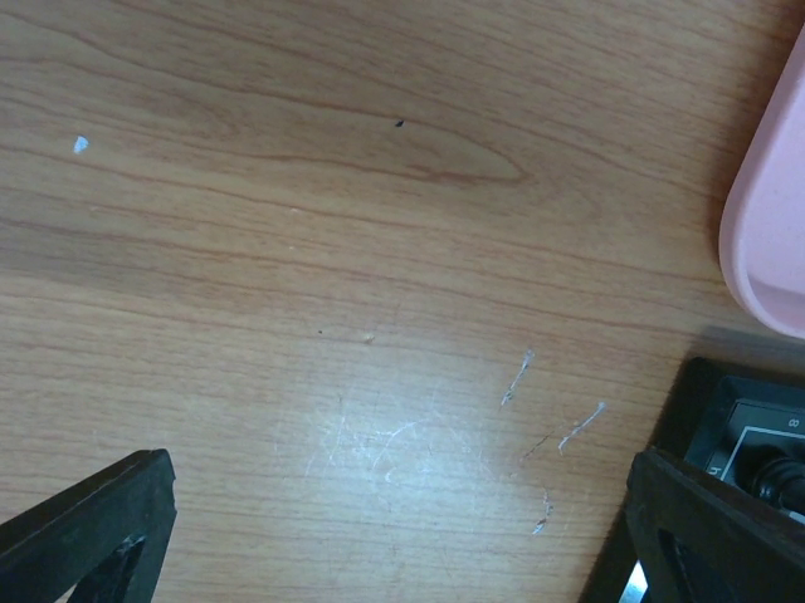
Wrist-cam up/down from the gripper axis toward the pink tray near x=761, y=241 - up
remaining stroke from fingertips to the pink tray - 6.7 centimeters
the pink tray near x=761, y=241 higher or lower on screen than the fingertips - higher
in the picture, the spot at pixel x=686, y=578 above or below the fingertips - below
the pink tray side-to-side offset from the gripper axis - right: 10.7 centimeters
